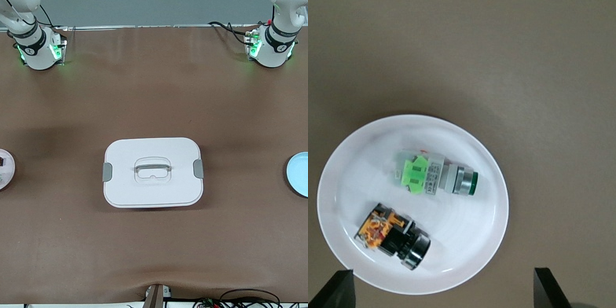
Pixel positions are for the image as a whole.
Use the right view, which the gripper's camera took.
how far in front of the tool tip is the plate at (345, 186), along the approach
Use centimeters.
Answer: About 14.1 centimeters.
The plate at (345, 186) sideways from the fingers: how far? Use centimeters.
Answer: It comes to 10.5 centimeters to the left.
